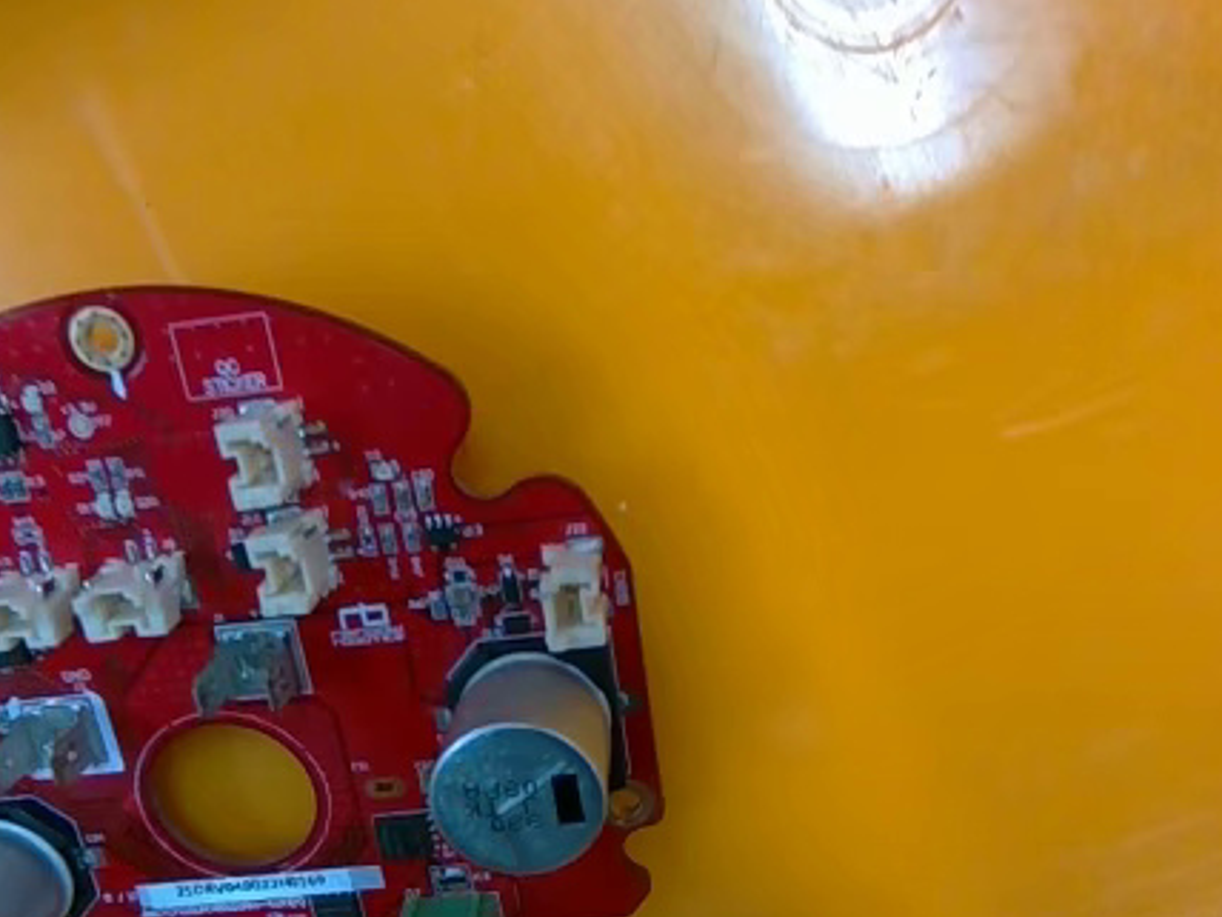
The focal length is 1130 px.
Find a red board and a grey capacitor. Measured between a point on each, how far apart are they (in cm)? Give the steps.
Red board: pixel (378, 435), depth ≈ 10.7 cm
Grey capacitor: pixel (526, 764), depth ≈ 10.0 cm
Difference in the image plane ≈ 3.3 cm
Depth difference = 10.7 − 10.0 = 0.7 cm
Straight-line distance = √(difference in the image plane² + depth difference²) = √(3.3² + 0.7²) = 3.4 cm
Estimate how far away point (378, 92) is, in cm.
11.4
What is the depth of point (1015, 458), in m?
0.118
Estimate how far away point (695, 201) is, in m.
0.114
